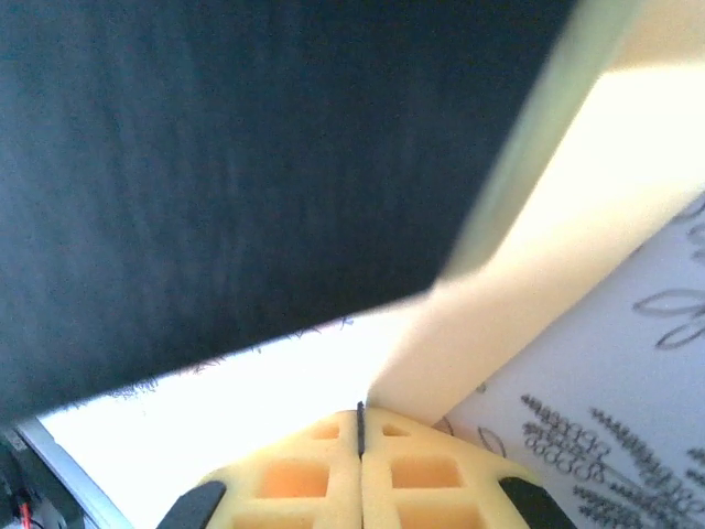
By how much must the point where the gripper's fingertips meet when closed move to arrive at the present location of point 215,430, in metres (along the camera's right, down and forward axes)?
(-0.046, 0.017, 0.043)

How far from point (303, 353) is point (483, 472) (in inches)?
1.94

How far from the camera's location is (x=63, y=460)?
26.6cm

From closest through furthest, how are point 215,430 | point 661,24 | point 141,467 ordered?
point 661,24 → point 215,430 → point 141,467

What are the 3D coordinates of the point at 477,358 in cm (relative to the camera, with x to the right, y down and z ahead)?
(2.1, 1.6, 7.4)

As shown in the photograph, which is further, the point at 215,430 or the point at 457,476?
the point at 215,430

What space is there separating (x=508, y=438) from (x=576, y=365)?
19mm

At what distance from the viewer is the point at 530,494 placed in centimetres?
5.8

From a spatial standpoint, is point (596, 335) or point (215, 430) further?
point (215, 430)

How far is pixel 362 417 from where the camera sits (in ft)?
0.27

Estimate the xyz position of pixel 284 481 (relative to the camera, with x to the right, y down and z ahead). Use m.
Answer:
(-0.012, 0.036, 0.070)

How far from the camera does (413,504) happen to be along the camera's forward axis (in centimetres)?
5.7

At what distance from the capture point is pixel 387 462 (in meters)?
0.07

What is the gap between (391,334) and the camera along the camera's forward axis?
0.08 m

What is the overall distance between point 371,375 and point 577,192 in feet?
0.17

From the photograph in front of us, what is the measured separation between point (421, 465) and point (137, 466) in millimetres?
168

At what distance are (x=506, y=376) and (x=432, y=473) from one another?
0.80 inches

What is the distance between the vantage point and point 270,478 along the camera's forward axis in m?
0.07

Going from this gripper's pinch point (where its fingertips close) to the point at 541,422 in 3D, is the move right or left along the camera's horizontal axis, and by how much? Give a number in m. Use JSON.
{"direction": "right", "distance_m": 0.029}

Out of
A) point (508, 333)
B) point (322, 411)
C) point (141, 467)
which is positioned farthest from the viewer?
point (141, 467)

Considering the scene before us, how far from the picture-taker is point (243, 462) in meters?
0.07

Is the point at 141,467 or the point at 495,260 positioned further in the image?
the point at 141,467

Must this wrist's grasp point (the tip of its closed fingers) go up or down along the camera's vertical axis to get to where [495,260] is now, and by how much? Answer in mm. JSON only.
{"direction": "up", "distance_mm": 36}

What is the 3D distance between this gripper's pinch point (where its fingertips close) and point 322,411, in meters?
0.01

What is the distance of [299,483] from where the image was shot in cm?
7.1

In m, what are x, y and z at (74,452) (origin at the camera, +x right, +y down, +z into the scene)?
(-0.162, 0.108, 0.245)

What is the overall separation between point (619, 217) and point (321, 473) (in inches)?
2.27
